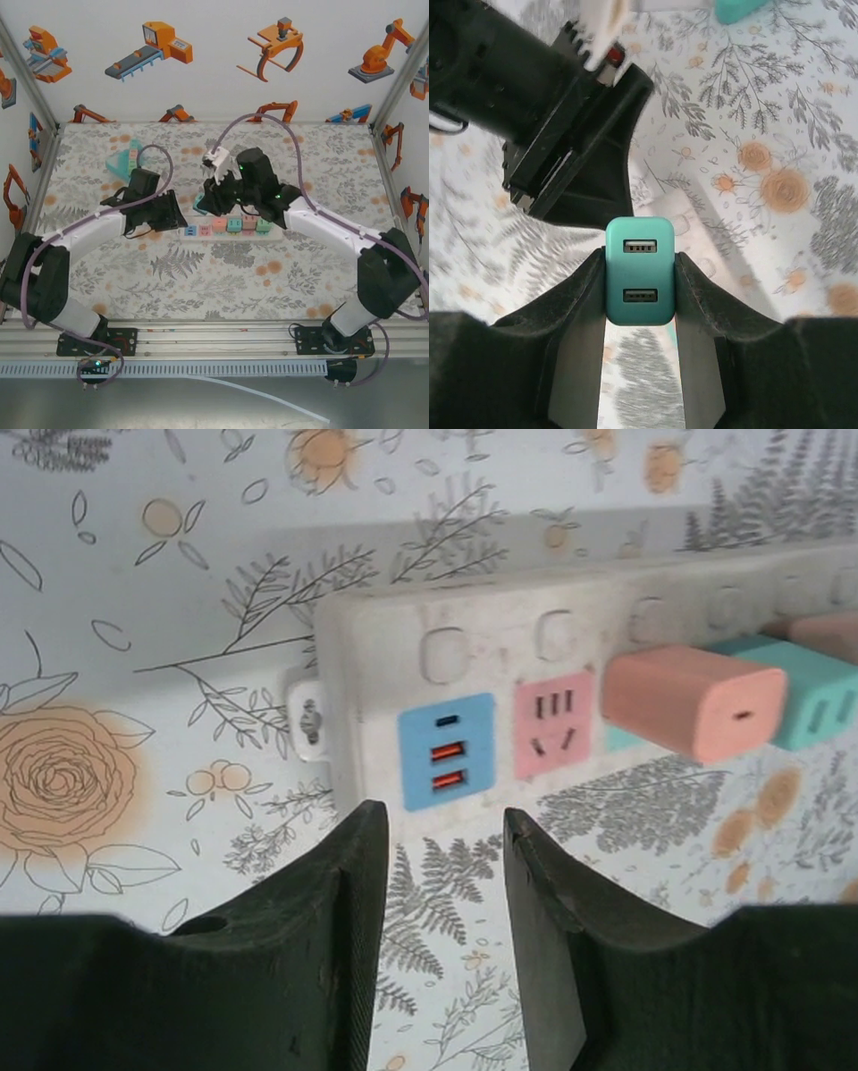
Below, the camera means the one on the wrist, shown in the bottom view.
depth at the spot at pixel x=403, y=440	0.178 m
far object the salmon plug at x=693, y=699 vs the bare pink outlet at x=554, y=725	the bare pink outlet
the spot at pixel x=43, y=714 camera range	0.157 m
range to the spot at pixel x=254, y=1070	0.061 m
